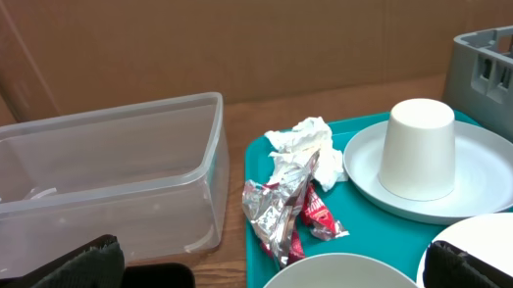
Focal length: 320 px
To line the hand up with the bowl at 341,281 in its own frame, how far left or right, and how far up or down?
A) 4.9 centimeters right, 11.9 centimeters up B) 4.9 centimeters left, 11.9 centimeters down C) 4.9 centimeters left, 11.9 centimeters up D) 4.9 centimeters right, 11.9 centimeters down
D
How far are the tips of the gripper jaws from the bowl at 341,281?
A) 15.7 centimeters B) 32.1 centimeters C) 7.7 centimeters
A
